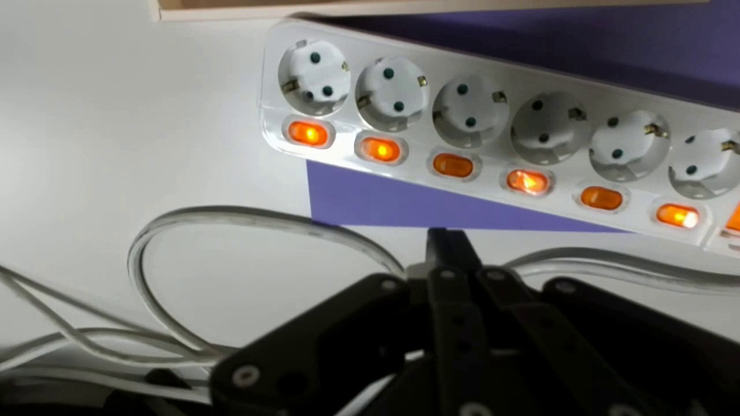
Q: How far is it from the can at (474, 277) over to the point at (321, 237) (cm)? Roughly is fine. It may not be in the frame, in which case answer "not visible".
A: not visible
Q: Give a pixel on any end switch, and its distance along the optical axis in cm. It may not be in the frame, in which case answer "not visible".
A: (308, 133), 24 centimetres
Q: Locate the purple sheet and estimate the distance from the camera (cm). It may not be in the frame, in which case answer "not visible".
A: (370, 199), 29 centimetres
